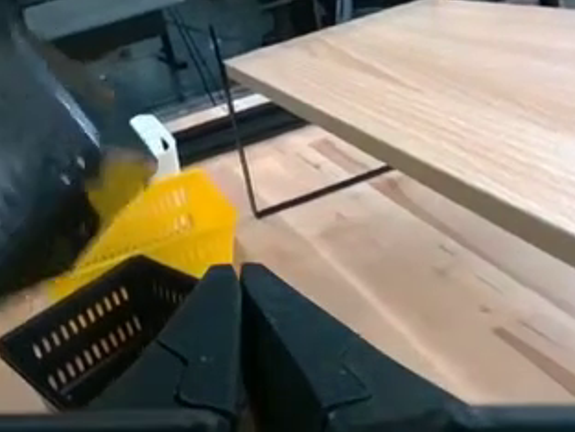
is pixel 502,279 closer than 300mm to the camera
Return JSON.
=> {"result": false}
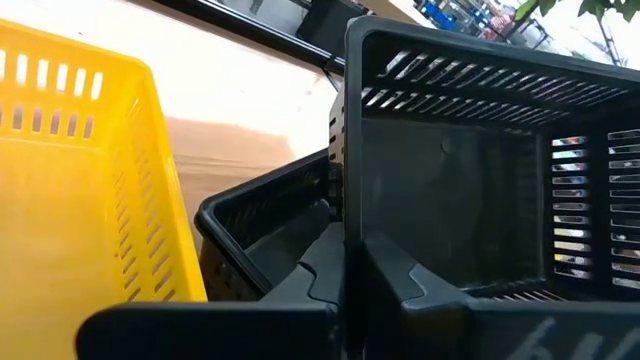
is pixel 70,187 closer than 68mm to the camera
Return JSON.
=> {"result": false}
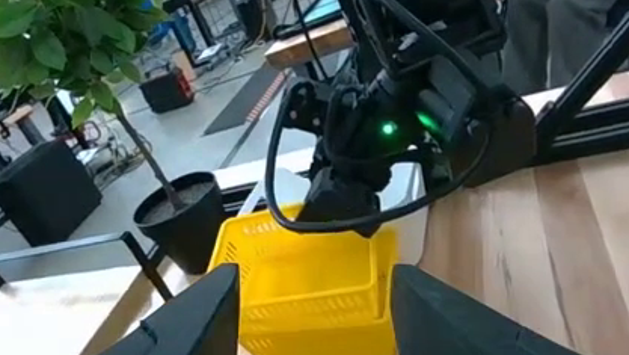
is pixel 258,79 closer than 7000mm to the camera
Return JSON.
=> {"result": true}
